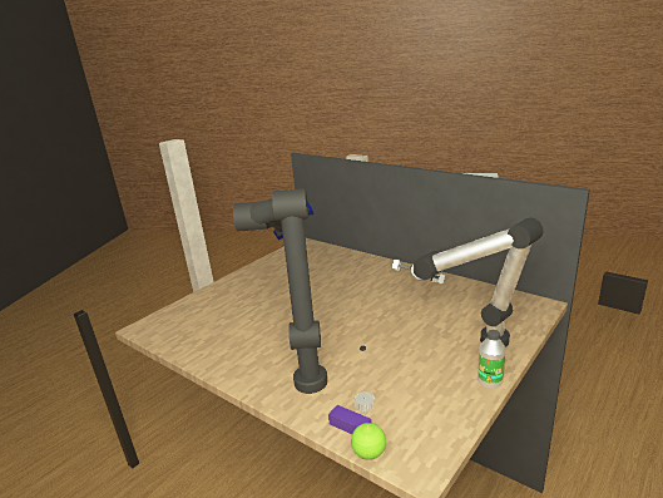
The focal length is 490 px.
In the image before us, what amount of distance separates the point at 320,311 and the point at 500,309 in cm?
60.1

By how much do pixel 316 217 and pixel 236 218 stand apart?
995 mm

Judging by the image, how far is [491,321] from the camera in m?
1.358

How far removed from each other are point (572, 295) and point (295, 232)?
974 millimetres

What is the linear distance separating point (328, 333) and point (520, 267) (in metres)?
0.610

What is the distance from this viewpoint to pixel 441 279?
1521 millimetres

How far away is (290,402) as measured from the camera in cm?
126.2

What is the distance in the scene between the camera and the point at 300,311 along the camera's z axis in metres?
1.212

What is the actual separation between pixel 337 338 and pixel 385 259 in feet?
1.895

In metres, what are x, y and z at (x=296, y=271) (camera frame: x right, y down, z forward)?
(-0.083, 0.054, 1.181)

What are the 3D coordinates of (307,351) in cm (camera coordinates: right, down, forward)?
(-6.0, 26.1, 124.9)

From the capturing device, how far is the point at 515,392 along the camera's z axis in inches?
72.26

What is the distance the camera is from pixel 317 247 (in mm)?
2158

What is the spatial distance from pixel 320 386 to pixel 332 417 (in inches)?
5.30

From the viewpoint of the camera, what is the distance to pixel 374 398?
121.5 centimetres

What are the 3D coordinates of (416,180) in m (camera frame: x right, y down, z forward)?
(0.309, -0.248, 1.783)

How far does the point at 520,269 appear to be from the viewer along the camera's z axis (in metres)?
1.267

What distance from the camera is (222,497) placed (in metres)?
2.070
